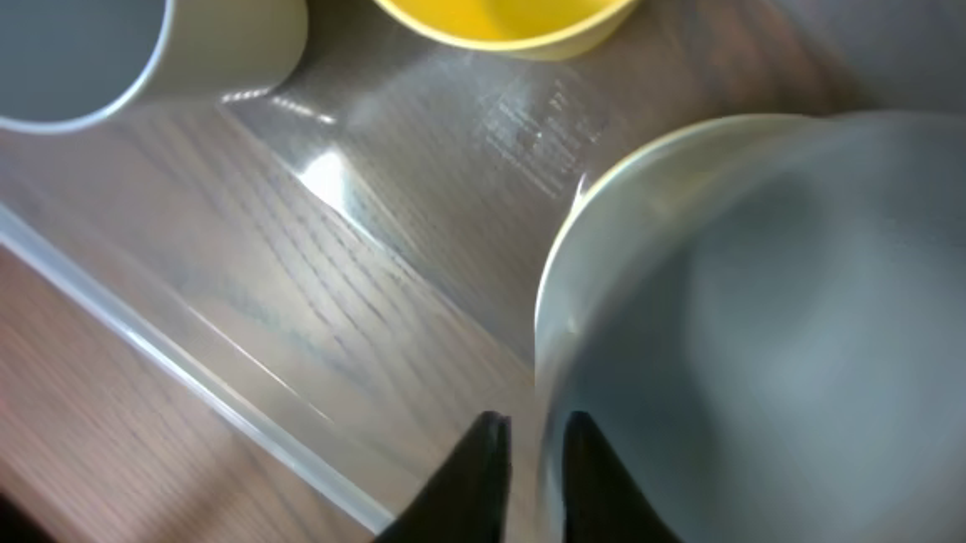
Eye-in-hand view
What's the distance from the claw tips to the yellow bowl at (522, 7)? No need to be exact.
Estimated at 15 cm.
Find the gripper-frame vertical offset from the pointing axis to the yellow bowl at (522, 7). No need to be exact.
Move 7 cm up.
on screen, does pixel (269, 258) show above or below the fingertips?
In the frame, pixel (269, 258) is above the fingertips.
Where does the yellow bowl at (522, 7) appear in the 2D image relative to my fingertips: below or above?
The yellow bowl at (522, 7) appears above the fingertips in the 2D image.
